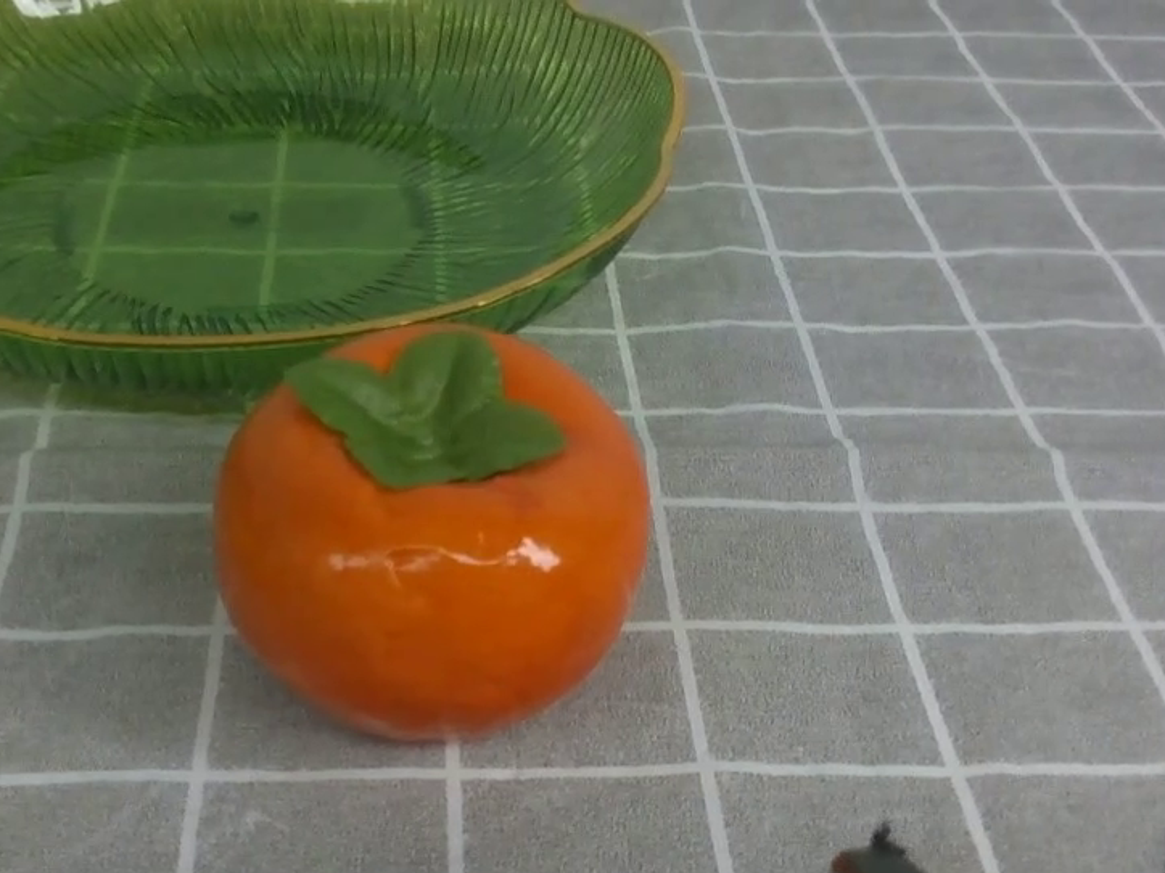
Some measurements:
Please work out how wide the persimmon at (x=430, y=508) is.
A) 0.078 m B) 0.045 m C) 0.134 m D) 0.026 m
A

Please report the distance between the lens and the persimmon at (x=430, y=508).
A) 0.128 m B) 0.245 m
B

